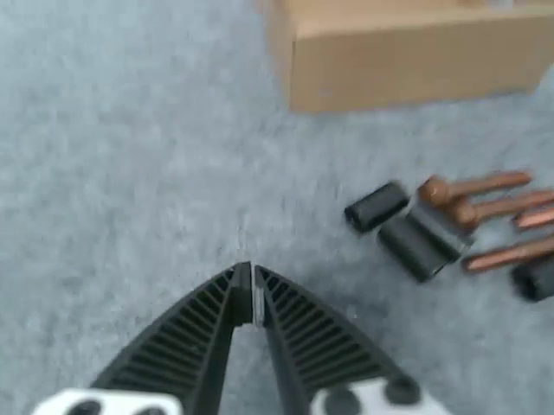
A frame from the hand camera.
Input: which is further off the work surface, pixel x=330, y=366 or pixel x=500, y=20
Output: pixel x=330, y=366
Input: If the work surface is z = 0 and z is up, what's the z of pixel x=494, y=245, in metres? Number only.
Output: 0.00
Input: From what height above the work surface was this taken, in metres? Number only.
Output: 0.19
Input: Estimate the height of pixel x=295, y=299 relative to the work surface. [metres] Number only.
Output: 0.09
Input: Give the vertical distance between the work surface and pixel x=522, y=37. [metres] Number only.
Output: 0.05
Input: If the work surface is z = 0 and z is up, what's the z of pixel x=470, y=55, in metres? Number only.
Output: 0.04
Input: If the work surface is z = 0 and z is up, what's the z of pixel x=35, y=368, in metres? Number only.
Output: 0.00
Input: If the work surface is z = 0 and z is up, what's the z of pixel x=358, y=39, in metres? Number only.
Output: 0.06
